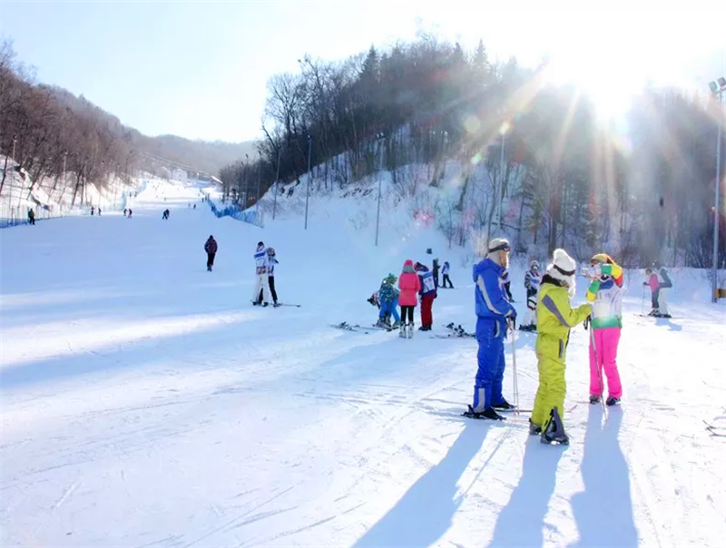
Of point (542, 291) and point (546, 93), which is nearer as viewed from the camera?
point (542, 291)

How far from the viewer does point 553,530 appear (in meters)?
3.83

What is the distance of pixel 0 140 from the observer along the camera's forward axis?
6300cm

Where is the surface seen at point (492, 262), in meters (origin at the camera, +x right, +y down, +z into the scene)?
(1.44, -0.13, 6.16)

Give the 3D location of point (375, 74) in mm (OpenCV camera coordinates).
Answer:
(1465, -23813, 66000)

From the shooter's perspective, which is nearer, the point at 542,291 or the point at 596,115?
the point at 542,291

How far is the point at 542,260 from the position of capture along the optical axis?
41781mm

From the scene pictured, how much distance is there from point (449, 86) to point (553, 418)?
58.5 m

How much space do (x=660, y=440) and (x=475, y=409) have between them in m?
1.90

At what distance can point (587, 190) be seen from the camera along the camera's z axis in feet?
159

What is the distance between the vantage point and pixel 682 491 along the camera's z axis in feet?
14.7

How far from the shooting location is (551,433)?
551 cm

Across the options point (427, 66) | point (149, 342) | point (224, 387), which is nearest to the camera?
point (224, 387)

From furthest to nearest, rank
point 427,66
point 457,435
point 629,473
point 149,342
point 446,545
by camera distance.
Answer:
point 427,66, point 149,342, point 457,435, point 629,473, point 446,545

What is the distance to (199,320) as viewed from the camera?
13523 millimetres

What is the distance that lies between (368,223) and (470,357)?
122 ft

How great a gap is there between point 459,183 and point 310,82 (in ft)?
92.0

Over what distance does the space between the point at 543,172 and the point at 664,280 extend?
96.1ft

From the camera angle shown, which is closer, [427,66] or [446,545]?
[446,545]

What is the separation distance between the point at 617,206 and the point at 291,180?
35843 mm

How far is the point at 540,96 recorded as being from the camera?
51.6 m

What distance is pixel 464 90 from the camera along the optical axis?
2287 inches

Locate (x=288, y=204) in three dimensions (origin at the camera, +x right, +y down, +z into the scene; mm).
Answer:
(-7823, -7254, 57688)
